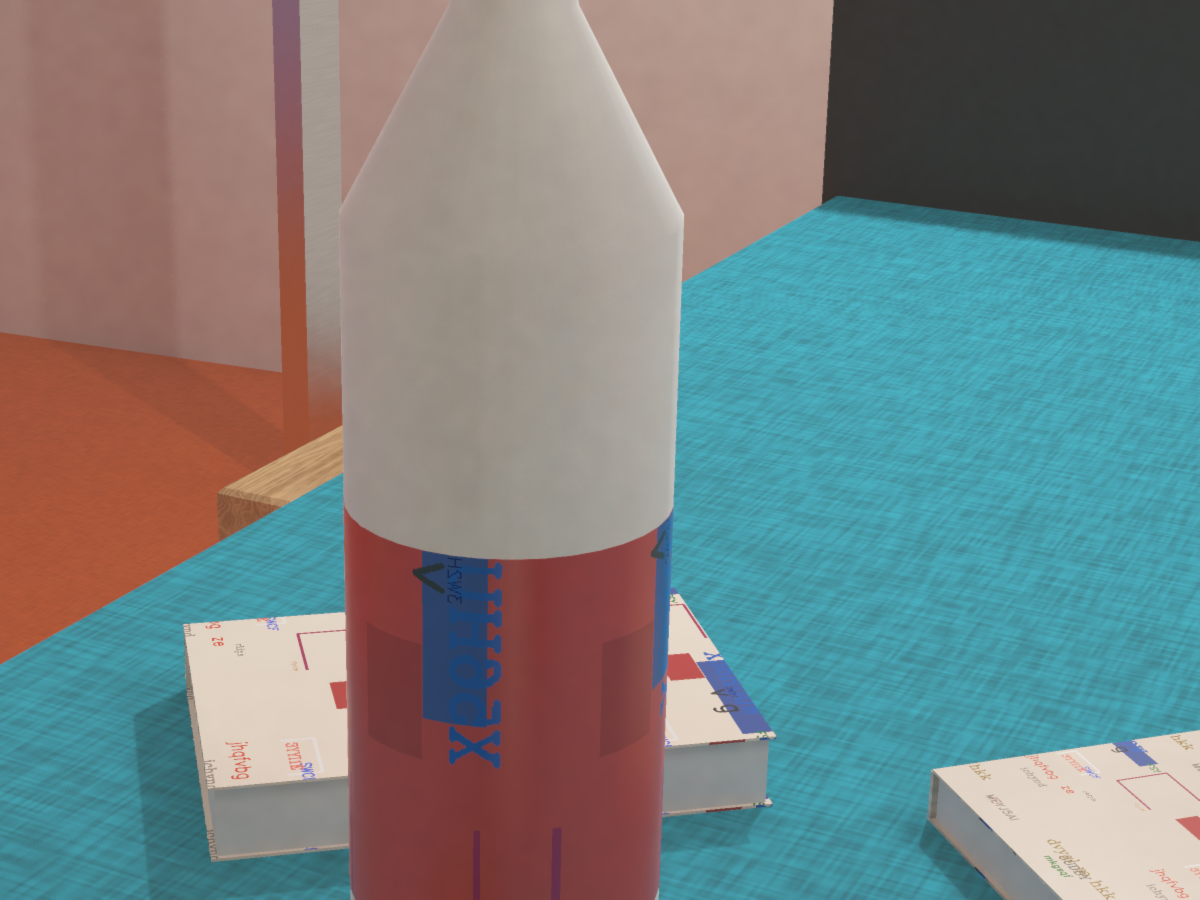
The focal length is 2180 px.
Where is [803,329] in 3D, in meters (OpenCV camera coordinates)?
(0.120, -0.071, 1.288)

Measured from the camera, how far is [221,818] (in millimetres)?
698

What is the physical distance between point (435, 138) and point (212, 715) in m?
0.286

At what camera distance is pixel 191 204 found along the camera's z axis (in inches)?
131.30

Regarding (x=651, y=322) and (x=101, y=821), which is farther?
(x=101, y=821)

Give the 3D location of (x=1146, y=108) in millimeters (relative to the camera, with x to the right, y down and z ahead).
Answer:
(376, -235, 1503)

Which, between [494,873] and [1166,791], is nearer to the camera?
[494,873]

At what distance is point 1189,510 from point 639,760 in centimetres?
51.5

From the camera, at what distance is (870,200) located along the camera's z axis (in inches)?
63.37

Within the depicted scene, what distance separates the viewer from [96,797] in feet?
2.424

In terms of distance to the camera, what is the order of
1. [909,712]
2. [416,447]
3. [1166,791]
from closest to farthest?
[416,447] < [1166,791] < [909,712]

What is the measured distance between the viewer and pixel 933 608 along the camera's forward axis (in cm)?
90.6

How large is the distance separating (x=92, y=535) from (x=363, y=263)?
227.2 cm

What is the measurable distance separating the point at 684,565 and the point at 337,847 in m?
0.275

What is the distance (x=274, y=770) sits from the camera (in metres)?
0.704

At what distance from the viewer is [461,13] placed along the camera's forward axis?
1.736 feet

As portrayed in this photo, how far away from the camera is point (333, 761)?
71.1cm

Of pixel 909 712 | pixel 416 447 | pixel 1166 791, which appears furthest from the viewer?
pixel 909 712

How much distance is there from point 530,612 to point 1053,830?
0.764ft

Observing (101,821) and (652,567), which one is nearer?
(652,567)

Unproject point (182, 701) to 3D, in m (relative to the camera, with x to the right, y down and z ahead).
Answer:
(-0.155, 0.093, 0.809)

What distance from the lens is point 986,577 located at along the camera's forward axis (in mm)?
938

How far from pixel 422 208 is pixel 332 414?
2.382m
